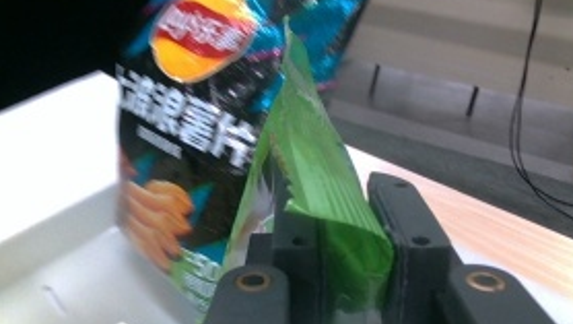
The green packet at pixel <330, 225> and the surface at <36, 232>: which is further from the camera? That's the surface at <36, 232>.
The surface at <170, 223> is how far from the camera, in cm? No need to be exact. 24 cm.
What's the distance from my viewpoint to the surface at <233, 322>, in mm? Close to 60 mm.
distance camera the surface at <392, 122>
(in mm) Depth: 1768 mm.
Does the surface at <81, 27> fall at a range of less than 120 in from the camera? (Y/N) Y
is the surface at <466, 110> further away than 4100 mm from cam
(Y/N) N
